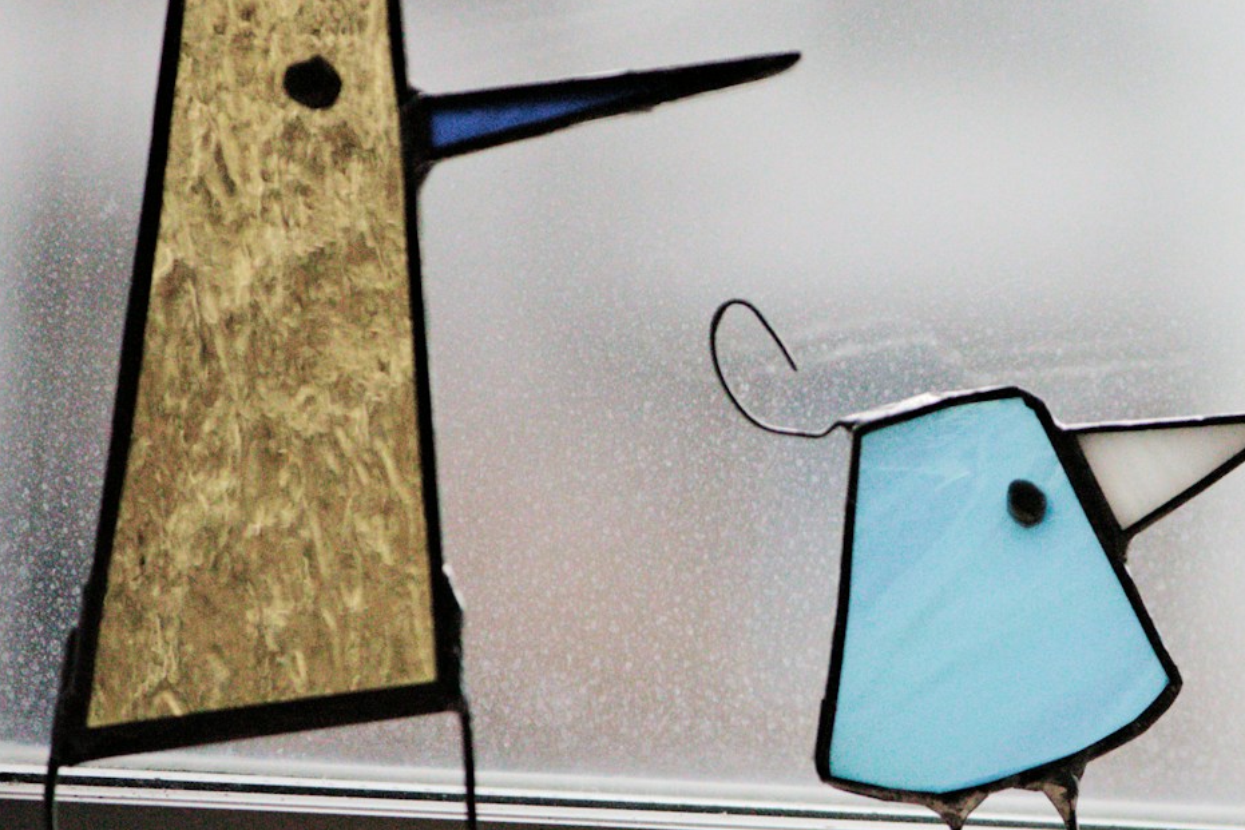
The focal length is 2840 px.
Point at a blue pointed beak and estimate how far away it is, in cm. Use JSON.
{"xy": [566, 104], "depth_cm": 39.3}
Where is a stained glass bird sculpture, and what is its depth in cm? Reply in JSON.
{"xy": [285, 361], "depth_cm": 39.6}
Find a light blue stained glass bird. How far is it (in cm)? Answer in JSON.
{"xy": [998, 603], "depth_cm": 41.0}
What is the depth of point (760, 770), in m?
0.458
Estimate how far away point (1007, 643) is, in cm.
40.9
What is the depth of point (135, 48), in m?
0.459
